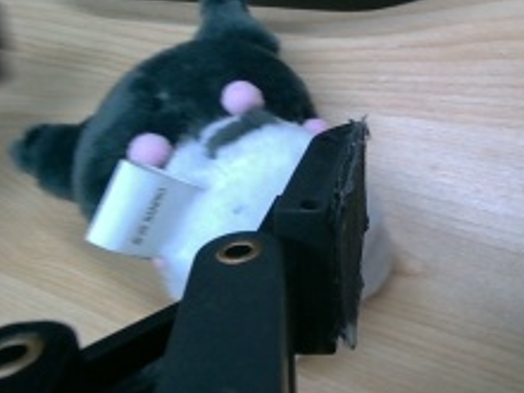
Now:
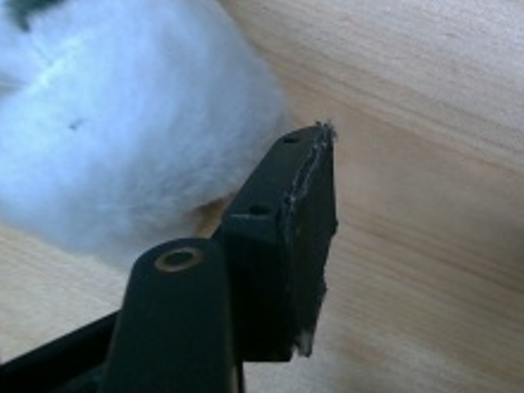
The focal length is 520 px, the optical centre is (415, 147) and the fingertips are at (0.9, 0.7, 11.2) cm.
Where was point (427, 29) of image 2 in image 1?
[500, 165]
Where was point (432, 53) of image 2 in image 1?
[505, 181]
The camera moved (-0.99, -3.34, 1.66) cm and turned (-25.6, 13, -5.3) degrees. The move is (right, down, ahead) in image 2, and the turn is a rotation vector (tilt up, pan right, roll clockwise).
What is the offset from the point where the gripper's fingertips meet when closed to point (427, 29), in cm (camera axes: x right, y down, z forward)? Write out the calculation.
Same point in image 1: (500, 165)
Lens distortion: small
With the camera's turn undone = (500, 165) rotated by (25.6, -13, 5.3) degrees = (391, -77)
Parallax in y = -77 - 29 = -106 px
Pixels from centre = -77 - 147 = -224 px
Depth = (focal length * move down - pixels from centre * move ahead) / parallax = (520 * (-3.34) - (-224) * 1.66) / (-106) = (-1736.8 - (-371.84)) / (-106) = -1364.96 / (-106) = 12.9 cm
Right of the camera = (x - centre x) * depth / focal length = (427 - 415) * 12.9 / 520 = 0.3 cm
Down from the camera = (y - centre y) * depth / focal length = (29 - 147) * 12.9 / 520 = -2.9 cm
Offset = (right, down, depth) - fingertips = (0.3, -2.9, 12.9) - (0.9, 0.7, 11.2) = (-0.6, -3.6, 1.7) cm
Between the fingers? no
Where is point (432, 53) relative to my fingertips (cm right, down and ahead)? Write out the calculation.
Same point in image 1: (505, 181)
Lens distortion: small
With the camera's turn undone = (505, 181) rotated by (25.6, -13, 5.3) degrees = (394, -58)
Parallax in y = -58 - 53 = -111 px
Pixels from centre = -58 - 147 = -205 px
Depth = (focal length * move down - pixels from centre * move ahead) / parallax = (520 * (-3.34) - (-205) * 1.66) / (-111) = (-1736.8 - (-340.3)) / (-111) = -1396.5 / (-111) = 12.6 cm
Right of the camera = (x - centre x) * depth / focal length = (432 - 415) * 12.6 / 520 = 0.4 cm
Down from the camera = (y - centre y) * depth / focal length = (53 - 147) * 12.6 / 520 = -2.3 cm
Offset = (right, down, depth) - fingertips = (0.4, -2.3, 12.6) - (0.9, 0.7, 11.2) = (-0.5, -3.0, 1.4) cm
Between the fingers? no
